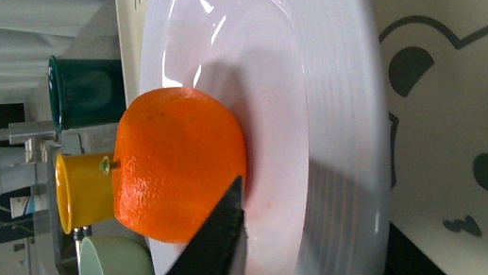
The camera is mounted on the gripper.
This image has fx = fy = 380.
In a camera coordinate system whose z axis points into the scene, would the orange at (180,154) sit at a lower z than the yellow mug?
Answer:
yes
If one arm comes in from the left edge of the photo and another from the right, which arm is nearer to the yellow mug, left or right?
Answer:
left
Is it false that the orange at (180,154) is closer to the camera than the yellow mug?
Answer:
no
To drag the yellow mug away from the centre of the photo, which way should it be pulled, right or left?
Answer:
left
